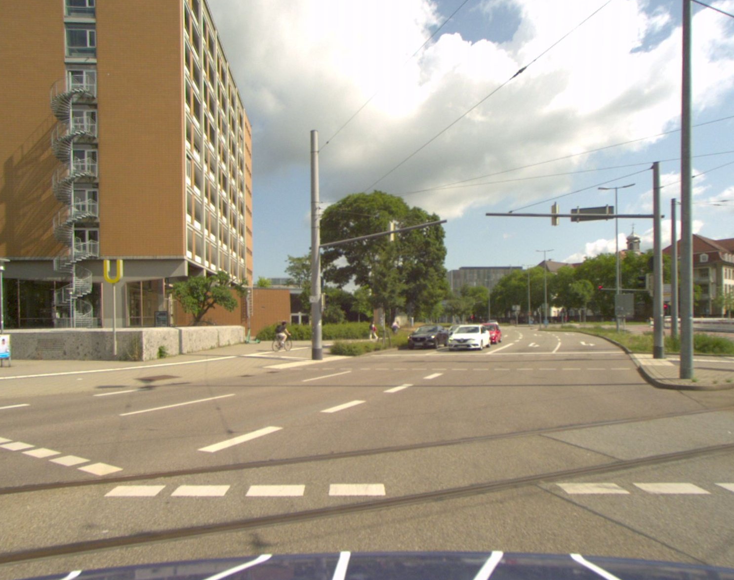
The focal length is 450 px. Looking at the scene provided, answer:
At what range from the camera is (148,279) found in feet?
133

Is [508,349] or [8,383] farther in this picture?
[508,349]

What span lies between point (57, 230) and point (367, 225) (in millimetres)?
42124

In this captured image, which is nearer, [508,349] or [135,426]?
[135,426]

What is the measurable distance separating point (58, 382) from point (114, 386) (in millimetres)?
2625

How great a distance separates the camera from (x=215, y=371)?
16.9 metres

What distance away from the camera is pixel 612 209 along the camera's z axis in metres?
18.0

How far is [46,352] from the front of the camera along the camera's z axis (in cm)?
1907

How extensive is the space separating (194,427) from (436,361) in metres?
12.9

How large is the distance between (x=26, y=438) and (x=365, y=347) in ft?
62.0

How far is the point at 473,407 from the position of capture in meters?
8.53

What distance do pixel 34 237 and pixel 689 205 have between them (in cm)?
4743

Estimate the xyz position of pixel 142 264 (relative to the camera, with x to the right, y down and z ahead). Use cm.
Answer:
(-2090, -226, 4085)

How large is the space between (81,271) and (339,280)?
29922 millimetres

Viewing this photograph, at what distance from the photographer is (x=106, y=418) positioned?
27.4 ft

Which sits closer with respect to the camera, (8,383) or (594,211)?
(8,383)

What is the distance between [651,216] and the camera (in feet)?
57.0

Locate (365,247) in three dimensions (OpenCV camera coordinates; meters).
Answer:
(-0.59, -6.60, 72.80)

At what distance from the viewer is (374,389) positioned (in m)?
11.4

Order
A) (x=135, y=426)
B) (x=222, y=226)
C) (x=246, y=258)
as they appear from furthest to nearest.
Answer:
(x=246, y=258), (x=222, y=226), (x=135, y=426)

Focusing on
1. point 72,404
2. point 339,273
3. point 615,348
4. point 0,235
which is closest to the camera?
point 72,404

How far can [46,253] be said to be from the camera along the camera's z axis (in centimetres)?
3961

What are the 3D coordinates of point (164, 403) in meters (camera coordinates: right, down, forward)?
(-4.76, 2.64, 10.07)
